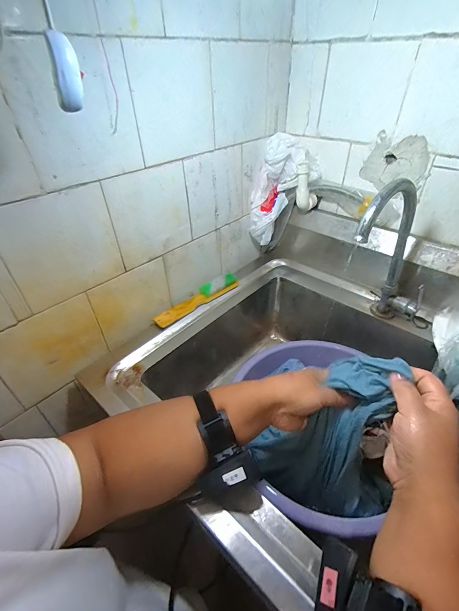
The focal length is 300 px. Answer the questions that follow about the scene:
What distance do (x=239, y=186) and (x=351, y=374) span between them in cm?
44.0

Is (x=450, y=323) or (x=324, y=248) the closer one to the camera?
(x=450, y=323)

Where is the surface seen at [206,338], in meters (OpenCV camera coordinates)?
(-0.047, 0.066, 0.602)

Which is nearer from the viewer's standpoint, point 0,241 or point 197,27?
point 0,241

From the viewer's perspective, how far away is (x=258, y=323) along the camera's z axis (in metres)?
0.77

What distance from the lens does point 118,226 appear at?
1.541ft

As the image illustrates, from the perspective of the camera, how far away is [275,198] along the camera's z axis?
0.68 m

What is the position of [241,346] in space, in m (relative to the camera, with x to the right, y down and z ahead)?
(0.029, 0.101, 0.732)

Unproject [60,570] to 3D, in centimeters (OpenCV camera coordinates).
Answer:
(-14.4, 22.6, 25.4)

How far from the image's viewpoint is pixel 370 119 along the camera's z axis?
550mm

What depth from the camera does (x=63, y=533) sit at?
26.6 centimetres

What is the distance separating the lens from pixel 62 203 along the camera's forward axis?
1.299 ft

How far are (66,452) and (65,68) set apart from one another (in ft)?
1.12

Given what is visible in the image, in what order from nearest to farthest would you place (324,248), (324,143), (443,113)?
1. (443,113)
2. (324,143)
3. (324,248)

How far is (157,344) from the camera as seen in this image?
21.51 inches

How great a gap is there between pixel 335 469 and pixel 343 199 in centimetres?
51.6

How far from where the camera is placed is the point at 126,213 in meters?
0.47

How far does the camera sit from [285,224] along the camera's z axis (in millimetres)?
715

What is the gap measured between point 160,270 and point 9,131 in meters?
0.29

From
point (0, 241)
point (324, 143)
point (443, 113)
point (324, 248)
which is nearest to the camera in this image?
point (0, 241)

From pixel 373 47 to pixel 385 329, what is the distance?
0.50 meters

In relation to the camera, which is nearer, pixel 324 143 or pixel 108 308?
pixel 108 308

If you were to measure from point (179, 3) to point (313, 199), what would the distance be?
40.0 cm
